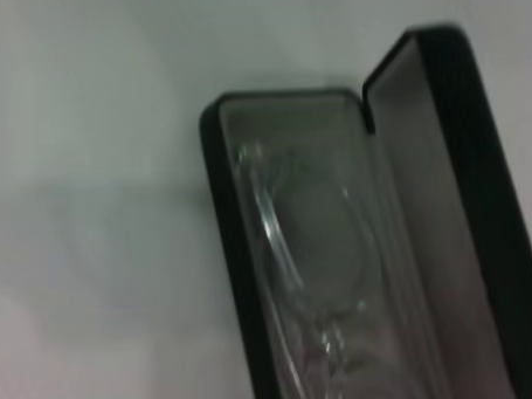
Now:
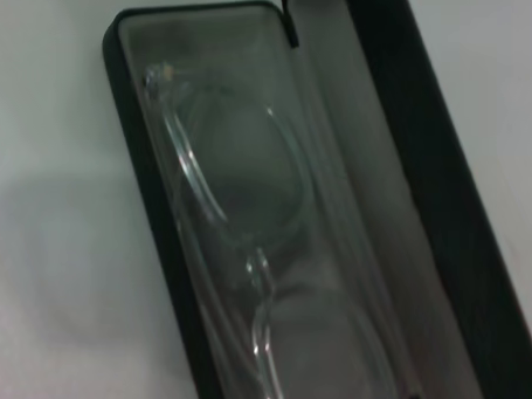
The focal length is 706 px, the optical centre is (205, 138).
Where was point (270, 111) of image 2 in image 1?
[346, 192]
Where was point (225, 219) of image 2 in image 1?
[302, 287]
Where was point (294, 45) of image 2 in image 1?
[370, 131]
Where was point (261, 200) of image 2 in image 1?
[334, 274]
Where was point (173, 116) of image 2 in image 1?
[261, 190]
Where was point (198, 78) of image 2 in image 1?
[283, 157]
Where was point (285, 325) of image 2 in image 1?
[351, 393]
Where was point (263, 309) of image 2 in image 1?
[332, 376]
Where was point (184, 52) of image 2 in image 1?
[272, 132]
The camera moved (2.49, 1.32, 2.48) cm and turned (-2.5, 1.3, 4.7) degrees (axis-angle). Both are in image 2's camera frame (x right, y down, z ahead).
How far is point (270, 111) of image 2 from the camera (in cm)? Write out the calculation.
In image 1: (346, 192)
Lens distortion: small
Without the rotation = (346, 192) rotated by (2.5, -1.3, -4.7) degrees = (332, 150)
Parallax in x = 332 - 270 = 62 px
Pixels from centre = 332 - 205 = 127 px
Depth = (focal length * move right - pixels from centre * move ahead) / parallax = (706 * 2.49 - 127 * 2.48) / 62 = (1757.94 - 314.96) / 62 = 1442.98 / 62 = 23.3 cm
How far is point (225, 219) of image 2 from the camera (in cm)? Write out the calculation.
In image 1: (302, 287)
Lens distortion: small
Without the rotation = (302, 287) rotated by (2.5, -1.3, -4.7) degrees = (296, 247)
Parallax in x = 296 - 225 = 71 px
Pixels from centre = 296 - 205 = 91 px
Depth = (focal length * move right - pixels from centre * move ahead) / parallax = (706 * 2.49 - 91 * 2.48) / 71 = (1757.94 - 225.68) / 71 = 1532.26 / 71 = 21.6 cm
